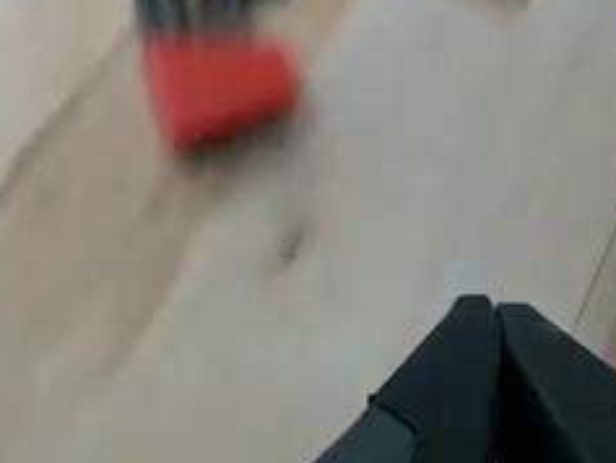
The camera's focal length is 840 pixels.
Estimate how far from the lens the spot at pixel (573, 105) is.
A: 146 mm
B: 223 mm
C: 62 mm
D: 95 mm
=> B
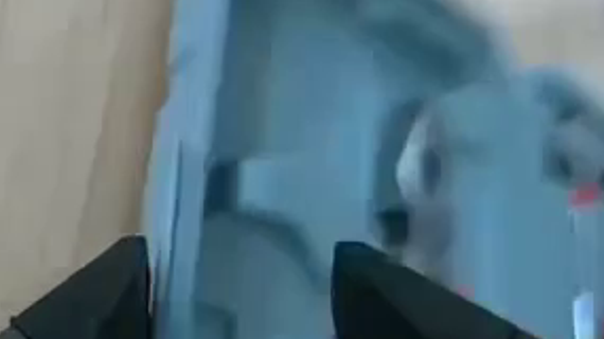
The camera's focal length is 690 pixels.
Estimate how far from the lens the spot at pixel (56, 232) is.
A: 294 mm
B: 136 mm
C: 200 mm
D: 92 mm
=> B
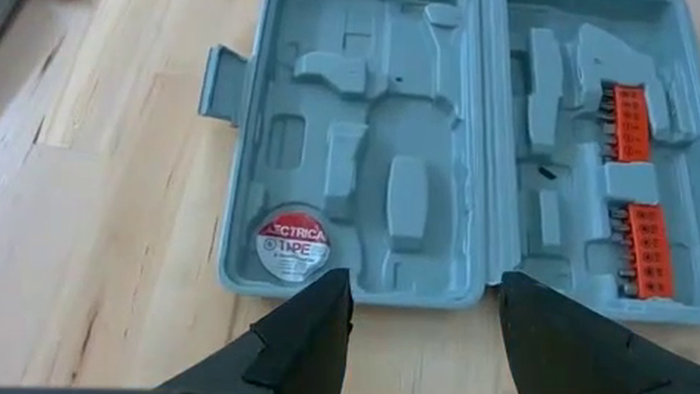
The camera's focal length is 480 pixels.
Estimate how far from the lens the spot at pixel (292, 65) is.
A: 282 mm
B: 135 mm
=> A
